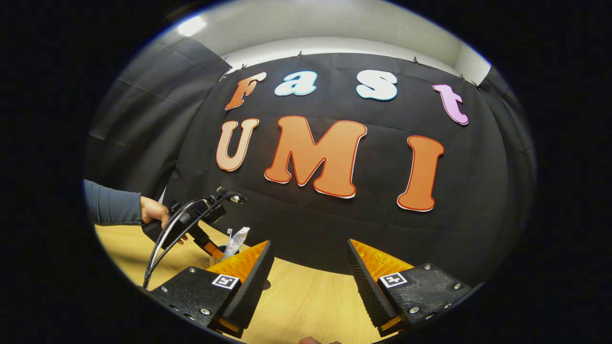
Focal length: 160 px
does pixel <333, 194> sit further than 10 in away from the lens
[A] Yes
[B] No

A

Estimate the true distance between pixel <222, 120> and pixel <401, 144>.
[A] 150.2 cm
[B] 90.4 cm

B

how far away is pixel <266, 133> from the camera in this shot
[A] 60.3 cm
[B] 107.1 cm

A

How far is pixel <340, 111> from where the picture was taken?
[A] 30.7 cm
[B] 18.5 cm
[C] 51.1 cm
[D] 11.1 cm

C

